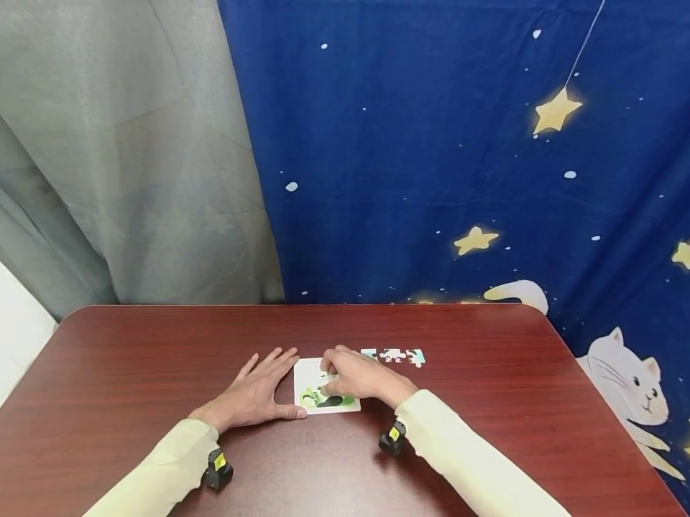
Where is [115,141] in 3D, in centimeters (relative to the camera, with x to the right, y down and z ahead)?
(-31.2, -17.6, 45.4)

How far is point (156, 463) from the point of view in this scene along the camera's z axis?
38.7 centimetres

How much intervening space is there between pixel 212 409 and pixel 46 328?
1.400 feet

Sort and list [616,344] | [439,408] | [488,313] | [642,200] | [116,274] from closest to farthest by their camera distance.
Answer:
1. [439,408]
2. [642,200]
3. [616,344]
4. [116,274]
5. [488,313]

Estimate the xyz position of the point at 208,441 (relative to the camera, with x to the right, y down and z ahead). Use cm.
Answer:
(-17.0, 25.4, 42.0)

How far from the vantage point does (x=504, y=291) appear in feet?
2.513

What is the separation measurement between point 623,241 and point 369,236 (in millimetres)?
420

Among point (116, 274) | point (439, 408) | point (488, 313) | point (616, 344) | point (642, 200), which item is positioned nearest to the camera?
point (439, 408)

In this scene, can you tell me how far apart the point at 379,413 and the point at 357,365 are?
119 mm

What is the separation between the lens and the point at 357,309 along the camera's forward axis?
0.735 metres

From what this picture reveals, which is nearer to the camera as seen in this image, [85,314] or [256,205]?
[256,205]

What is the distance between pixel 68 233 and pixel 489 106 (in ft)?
2.502

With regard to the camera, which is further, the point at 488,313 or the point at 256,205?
the point at 488,313

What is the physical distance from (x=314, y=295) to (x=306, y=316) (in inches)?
2.04

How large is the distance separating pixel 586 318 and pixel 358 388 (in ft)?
1.637

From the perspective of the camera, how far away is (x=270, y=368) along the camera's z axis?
1.885ft

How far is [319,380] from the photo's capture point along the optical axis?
587 mm

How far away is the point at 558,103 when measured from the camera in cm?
45.3

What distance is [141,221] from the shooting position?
0.556m

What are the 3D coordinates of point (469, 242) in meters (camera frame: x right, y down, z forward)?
(0.225, -0.031, 0.620)

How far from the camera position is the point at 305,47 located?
0.377 metres

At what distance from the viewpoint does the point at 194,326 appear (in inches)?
25.94

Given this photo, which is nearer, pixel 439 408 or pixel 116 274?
pixel 439 408
